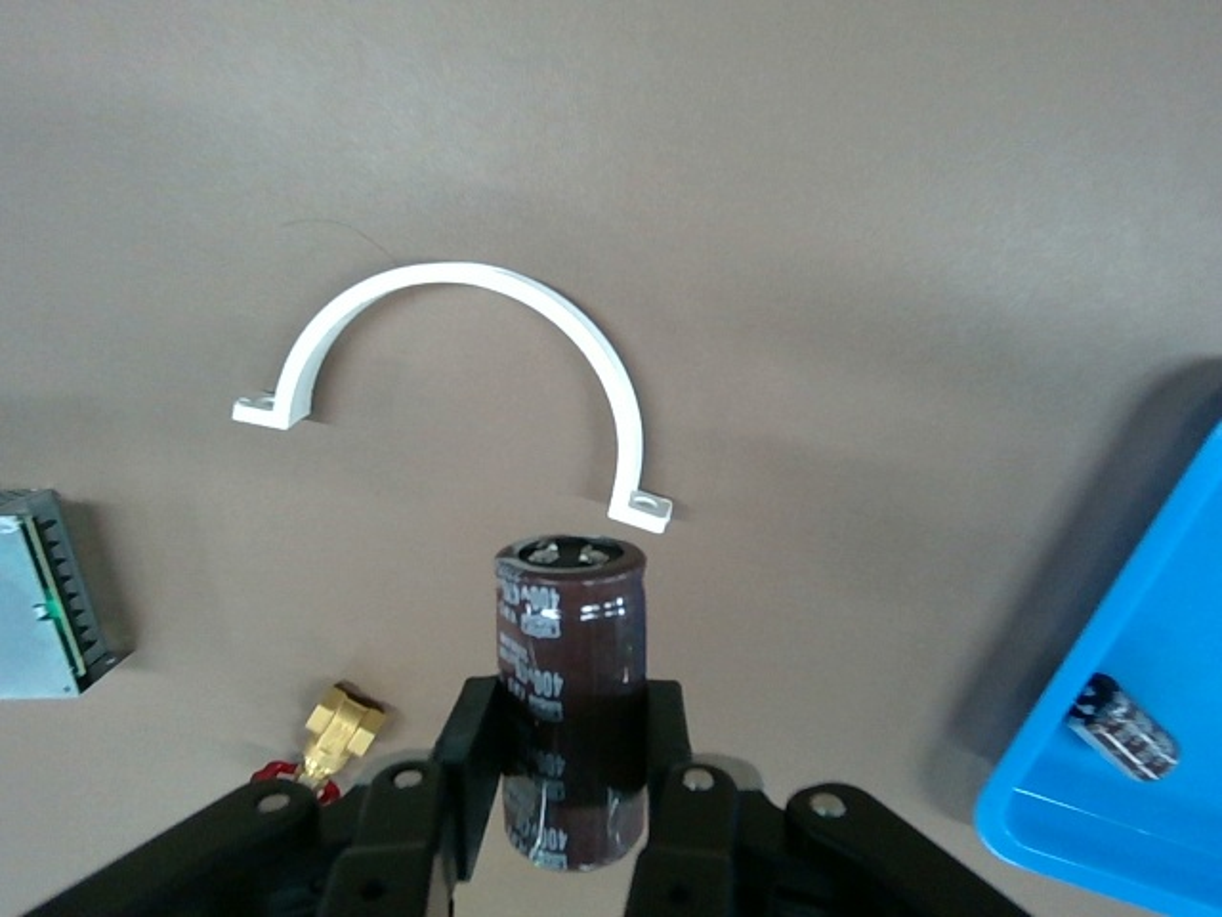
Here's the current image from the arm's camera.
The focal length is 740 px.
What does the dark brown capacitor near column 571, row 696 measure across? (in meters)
0.025 meters
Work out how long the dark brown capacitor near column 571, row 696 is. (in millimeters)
64 millimeters
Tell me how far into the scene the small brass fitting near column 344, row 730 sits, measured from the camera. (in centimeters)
37.8 centimeters
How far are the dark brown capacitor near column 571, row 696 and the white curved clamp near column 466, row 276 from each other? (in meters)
0.210 meters
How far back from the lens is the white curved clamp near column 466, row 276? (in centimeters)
29.9 centimeters
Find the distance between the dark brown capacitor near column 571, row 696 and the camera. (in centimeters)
13.5 centimeters
